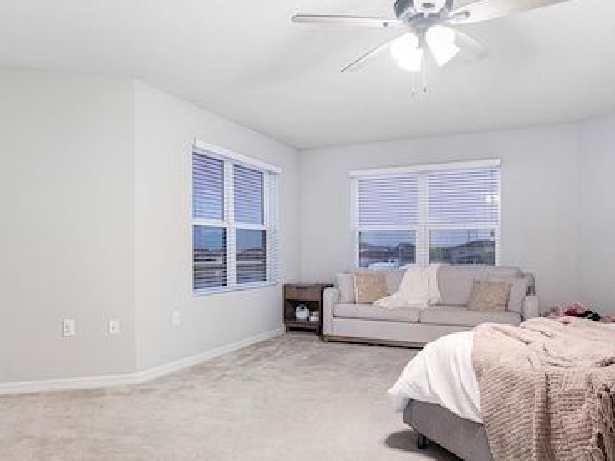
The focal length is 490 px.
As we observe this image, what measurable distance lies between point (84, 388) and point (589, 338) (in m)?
3.25

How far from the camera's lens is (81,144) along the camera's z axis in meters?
3.65

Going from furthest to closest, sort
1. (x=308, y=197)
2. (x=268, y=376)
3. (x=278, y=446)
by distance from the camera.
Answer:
1. (x=308, y=197)
2. (x=268, y=376)
3. (x=278, y=446)

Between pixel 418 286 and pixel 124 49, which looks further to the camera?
pixel 418 286

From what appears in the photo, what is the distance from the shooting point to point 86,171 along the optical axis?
12.0 feet

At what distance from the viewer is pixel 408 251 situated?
6236mm

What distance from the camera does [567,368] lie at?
5.91 ft

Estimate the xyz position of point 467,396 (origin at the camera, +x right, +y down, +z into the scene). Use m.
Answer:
(0.67, 0.71, 2.10)

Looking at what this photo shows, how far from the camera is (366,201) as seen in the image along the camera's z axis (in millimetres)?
6442

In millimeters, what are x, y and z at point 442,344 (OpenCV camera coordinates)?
(641, 558, 2385)

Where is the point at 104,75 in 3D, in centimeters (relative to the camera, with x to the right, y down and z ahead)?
(-157, -118, 371)

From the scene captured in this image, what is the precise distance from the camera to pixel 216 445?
2.50 m

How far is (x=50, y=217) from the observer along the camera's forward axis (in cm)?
352

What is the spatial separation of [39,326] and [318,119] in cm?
326

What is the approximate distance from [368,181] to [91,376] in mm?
4145

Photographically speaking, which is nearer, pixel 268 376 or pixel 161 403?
pixel 161 403

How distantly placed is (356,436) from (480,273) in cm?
334

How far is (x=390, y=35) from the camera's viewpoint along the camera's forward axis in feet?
10.4

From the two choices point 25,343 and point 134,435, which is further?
point 25,343

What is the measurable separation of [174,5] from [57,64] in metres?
1.32

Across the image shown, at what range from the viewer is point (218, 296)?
4767 mm

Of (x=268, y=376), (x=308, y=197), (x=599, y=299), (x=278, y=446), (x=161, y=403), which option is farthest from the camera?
(x=308, y=197)

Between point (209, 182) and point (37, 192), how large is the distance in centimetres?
170
